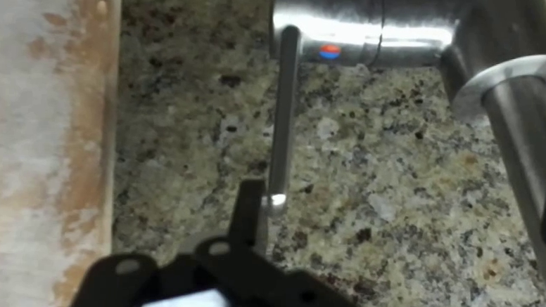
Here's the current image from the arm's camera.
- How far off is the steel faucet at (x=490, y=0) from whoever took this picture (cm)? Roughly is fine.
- About 19 cm.
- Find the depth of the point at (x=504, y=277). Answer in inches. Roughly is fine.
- Roughly 8 in.
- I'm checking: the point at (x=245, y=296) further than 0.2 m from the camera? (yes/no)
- No.
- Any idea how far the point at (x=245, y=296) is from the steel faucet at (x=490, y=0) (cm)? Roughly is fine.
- Looks like 16 cm.
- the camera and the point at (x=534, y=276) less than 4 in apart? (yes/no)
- No.
